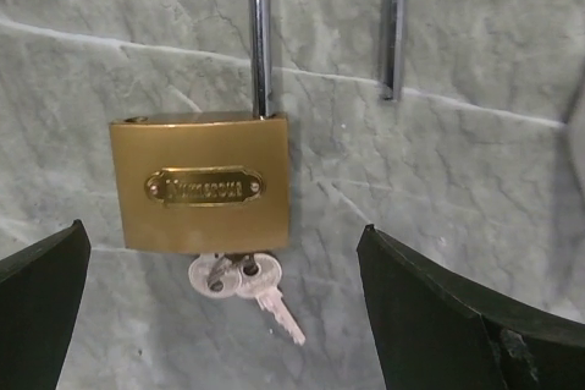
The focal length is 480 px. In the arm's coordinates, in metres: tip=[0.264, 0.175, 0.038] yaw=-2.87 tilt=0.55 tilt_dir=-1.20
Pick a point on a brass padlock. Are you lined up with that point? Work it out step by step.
Brass padlock: at (202, 177)
Going straight down, the gripper lands at: (223, 229)
Gap right in the picture ≈ -0.006 m
Gap up in the picture ≈ 0.018 m
Picture right, in the arm's axes = (cos(yaw), sin(yaw)) = (cos(-2.87), sin(-2.87)) = (-0.963, -0.268)
Picture up, in the arm's axes = (-sin(yaw), cos(yaw)) = (0.268, -0.963)
Move = gap right × picture right + gap up × picture up = -0.006 × (-0.963, -0.268) + 0.018 × (0.268, -0.963) = (0.011, -0.016) m
New position = tip + move = (0.264, 0.175) + (0.011, -0.016) = (0.275, 0.159) m
Distance to move = √(0.011² + (-0.016)²) = 0.019 m
Lined up (within 0.02 m)? 0.019 < 0.02, so yes
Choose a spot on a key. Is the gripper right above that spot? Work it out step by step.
Key: at (259, 287)
Going straight down, the gripper lands at: (223, 229)
Gap right in the picture ≈ 0.012 m
Gap up in the picture ≈ -0.030 m
Picture right, in the arm's axes = (cos(yaw), sin(yaw)) = (cos(-2.87), sin(-2.87)) = (-0.963, -0.268)
Picture up, in the arm's axes = (-sin(yaw), cos(yaw)) = (0.268, -0.963)
Move = gap right × picture right + gap up × picture up = 0.012 × (-0.963, -0.268) + (-0.030) × (0.268, -0.963) = (-0.020, 0.026) m
New position = tip + move = (0.264, 0.175) + (-0.020, 0.026) = (0.244, 0.201) m
Distance to move = √((-0.020)² + 0.026²) = 0.033 m
Lined up (within 0.02 m)? 0.033 ≥ 0.02, so no
